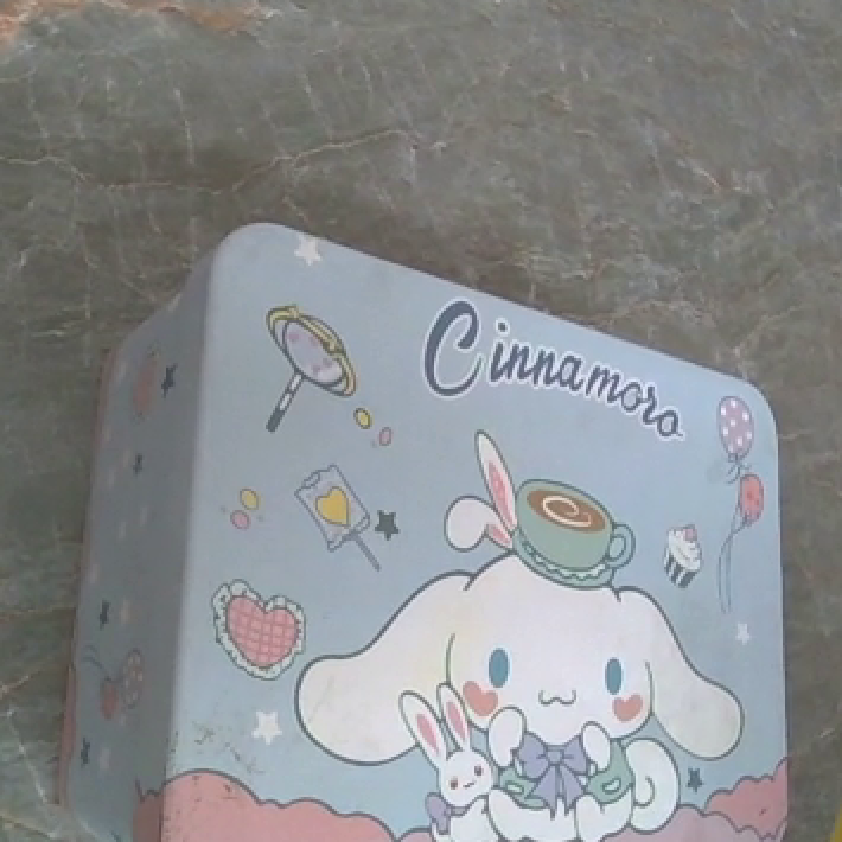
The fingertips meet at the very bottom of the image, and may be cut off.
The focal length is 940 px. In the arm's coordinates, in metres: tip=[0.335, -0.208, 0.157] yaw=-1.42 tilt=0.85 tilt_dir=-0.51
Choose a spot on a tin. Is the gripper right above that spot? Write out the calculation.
Tin: pixel (432, 589)
Where the gripper would land: (2, 744)
Gap right in the image ≈ 0.064 m
Gap up in the image ≈ 0.032 m
Image right, in the arm's axes = (cos(yaw), sin(yaw)) = (cos(-1.42), sin(-1.42)) = (0.150, -0.989)
Image up, in the arm's axes = (-sin(yaw), cos(yaw)) = (0.989, 0.150)
Move = gap right × image right + gap up × image up = 0.064 × (0.150, -0.989) + 0.032 × (0.989, 0.150) = (0.041, -0.058) m
New position = tip + move = (0.335, -0.208) + (0.041, -0.058) = (0.376, -0.266) m
Length of the move = √(0.041² + (-0.058)²) = 0.071 m
Lined up (within 0.02 m)? 0.071 ≥ 0.02, so no
